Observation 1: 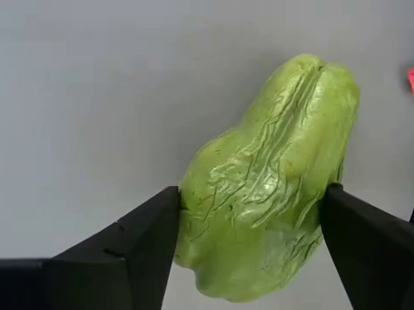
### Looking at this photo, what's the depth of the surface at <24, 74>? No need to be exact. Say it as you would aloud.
Seventeen centimetres

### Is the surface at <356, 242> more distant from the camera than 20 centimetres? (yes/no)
No

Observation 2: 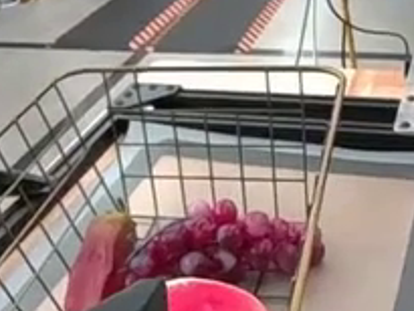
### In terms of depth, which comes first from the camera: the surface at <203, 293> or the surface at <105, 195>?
The surface at <203, 293>

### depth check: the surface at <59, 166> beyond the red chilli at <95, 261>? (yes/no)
Yes

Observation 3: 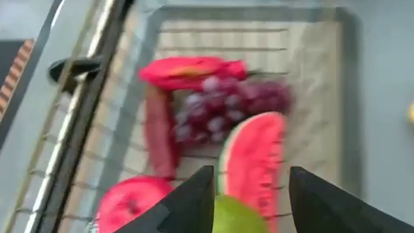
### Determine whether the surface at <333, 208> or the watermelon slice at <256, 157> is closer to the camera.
The surface at <333, 208>

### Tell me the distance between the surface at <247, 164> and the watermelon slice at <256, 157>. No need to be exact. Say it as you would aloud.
One centimetre

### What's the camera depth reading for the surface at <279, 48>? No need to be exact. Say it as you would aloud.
Thirty-three centimetres

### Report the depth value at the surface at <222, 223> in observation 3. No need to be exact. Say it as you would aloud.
Twenty centimetres

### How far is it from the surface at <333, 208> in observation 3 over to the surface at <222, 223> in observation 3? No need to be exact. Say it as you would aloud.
Fourteen centimetres

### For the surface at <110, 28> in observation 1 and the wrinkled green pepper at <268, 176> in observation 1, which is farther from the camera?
The surface at <110, 28> in observation 1

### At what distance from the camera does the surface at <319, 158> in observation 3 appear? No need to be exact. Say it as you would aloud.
Twenty-eight centimetres

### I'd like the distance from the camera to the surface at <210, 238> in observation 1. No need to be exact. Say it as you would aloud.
Ten centimetres

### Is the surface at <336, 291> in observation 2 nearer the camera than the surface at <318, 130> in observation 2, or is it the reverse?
The surface at <336, 291> in observation 2

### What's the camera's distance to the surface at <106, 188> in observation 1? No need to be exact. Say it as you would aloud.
Nineteen centimetres

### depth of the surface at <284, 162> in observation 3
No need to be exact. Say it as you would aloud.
Twenty-eight centimetres

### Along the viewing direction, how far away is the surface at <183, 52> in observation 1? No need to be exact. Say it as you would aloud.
Fifteen centimetres

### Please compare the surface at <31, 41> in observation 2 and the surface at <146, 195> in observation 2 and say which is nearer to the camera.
The surface at <146, 195> in observation 2

